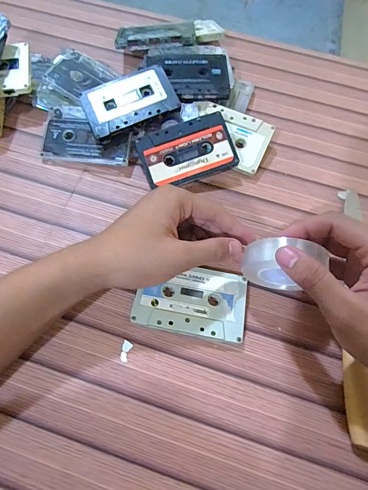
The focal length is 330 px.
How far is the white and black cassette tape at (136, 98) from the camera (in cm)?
36.3
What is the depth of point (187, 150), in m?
0.354
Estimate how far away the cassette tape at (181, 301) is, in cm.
30.5
